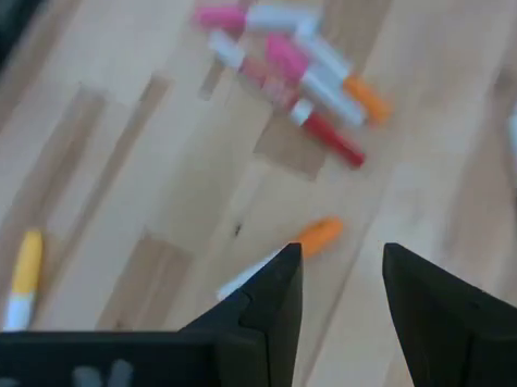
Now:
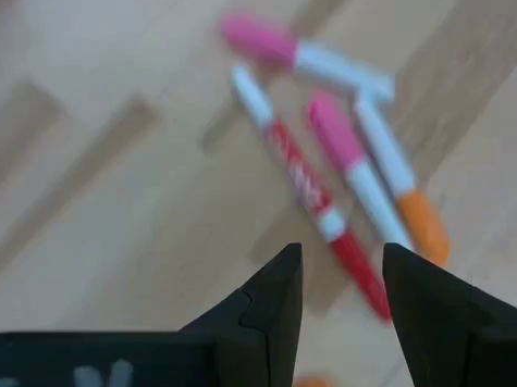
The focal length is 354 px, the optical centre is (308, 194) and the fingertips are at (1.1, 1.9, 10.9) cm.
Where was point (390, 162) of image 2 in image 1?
[330, 63]
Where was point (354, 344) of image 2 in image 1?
[342, 192]
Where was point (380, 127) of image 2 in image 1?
[316, 42]
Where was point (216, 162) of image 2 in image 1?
[215, 103]
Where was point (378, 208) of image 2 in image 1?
[331, 94]
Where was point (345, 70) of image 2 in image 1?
[284, 15]
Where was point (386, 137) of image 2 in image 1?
[323, 48]
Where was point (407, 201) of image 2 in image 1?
[351, 84]
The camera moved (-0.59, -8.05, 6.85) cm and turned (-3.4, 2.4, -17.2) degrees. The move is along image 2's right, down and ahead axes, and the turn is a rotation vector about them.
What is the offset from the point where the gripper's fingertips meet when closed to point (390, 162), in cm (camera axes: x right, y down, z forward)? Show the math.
In image 1: (330, 63)
Lens distortion: small
Corrected for the turn = (330, 63) rotated by (3.4, -2.4, 17.2) degrees = (357, 50)
Disparity in y = 50 - 162 = -112 px
Pixels from centre = 50 - 194 = -144 px
Depth = (focal length * move down - pixels from centre * move ahead) / disparity = (354 * (-8.05) - (-144) * 6.85) / (-112) = (-2849.7 - (-986.4)) / (-112) = -1863.3 / (-112) = 16.6 cm
Right of the camera = (x - centre x) * depth / focal length = (390 - 308) * 16.6 / 354 = 3.8 cm
Down from the camera = (y - centre y) * depth / focal length = (162 - 194) * 16.6 / 354 = -1.5 cm
Offset = (right, down, depth) - fingertips = (3.8, -1.5, 16.6) - (1.1, 1.9, 10.9) = (2.7, -3.4, 5.7) cm
Is that point where the fingertips would close? no
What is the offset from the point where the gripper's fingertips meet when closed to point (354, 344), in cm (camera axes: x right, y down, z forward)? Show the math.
In image 1: (342, 192)
Lens distortion: small
Corrected for the turn = (342, 192) rotated by (3.4, -2.4, 17.2) degrees = (330, 179)
Disparity in y = 179 - 344 = -165 px
Pixels from centre = 179 - 194 = -15 px
Depth = (focal length * move down - pixels from centre * move ahead) / disparity = (354 * (-8.05) - (-15) * 6.85) / (-165) = (-2849.7 - (-102.75)) / (-165) = -2746.95 / (-165) = 16.6 cm
Right of the camera = (x - centre x) * depth / focal length = (354 - 308) * 16.6 / 354 = 2.2 cm
Down from the camera = (y - centre y) * depth / focal length = (344 - 194) * 16.6 / 354 = 7.0 cm
Offset = (right, down, depth) - fingertips = (2.2, 7.0, 16.6) - (1.1, 1.9, 10.9) = (1.1, 5.1, 5.7) cm
Is that point where the fingertips would close? no
